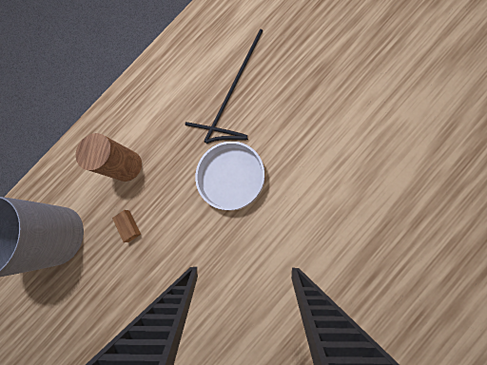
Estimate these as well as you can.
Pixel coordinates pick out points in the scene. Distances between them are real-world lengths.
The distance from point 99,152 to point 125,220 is 9.2 centimeters.
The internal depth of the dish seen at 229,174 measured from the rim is 1.5 centimeters.
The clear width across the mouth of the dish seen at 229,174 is 8.1 centimeters.
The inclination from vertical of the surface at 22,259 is 2 deg.
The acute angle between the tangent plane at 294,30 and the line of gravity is 90 deg.
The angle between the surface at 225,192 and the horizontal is 0 deg.
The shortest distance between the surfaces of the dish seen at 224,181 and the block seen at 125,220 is 9.8 centimeters.
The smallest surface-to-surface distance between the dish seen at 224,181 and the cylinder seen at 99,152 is 8.9 centimeters.
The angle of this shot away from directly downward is 15 deg.
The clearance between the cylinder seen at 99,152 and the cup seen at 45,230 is 7.1 centimeters.
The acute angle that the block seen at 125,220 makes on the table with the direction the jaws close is 57 deg.
